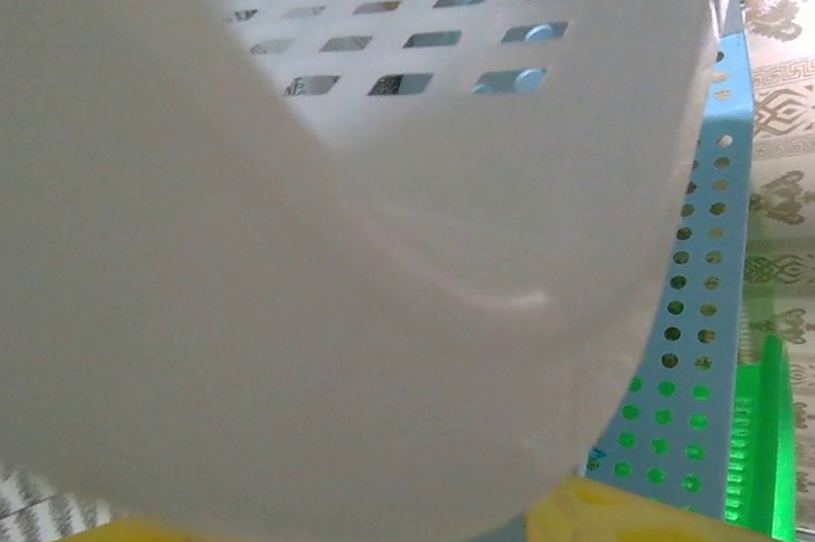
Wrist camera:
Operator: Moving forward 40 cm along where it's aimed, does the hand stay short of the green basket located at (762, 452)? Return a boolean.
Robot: false
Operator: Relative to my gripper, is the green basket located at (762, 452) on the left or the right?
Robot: right
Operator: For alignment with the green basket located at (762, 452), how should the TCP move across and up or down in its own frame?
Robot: right by 19.4 cm and down by 12.7 cm
